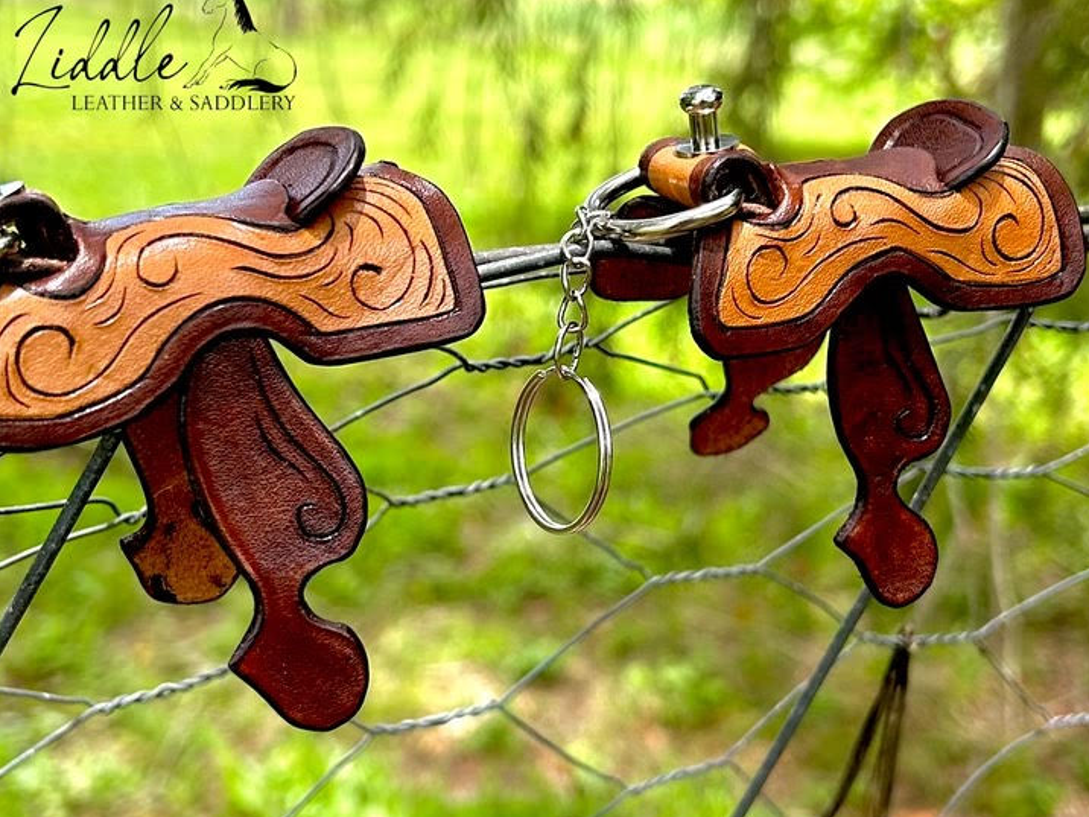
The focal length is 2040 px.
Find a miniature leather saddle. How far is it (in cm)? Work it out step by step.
Pixel: (215, 371)
Endpoints: (40, 192), (365, 683)
Size in pixels = √((365 − 40)² + (683 − 192)²) = 589 px
True size ≈ 8.9 cm
Depth = focal length × true size ÷ size in pixels = 2040 × 8.9 ÷ 589 = 30.8 cm
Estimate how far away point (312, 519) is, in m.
0.32
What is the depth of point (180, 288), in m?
0.30
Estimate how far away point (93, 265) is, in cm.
29.2
